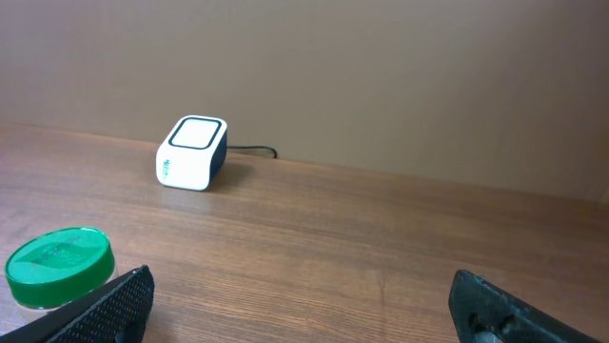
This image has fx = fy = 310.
- Report fingertip-to-jar range.
- approximately 8.7 in
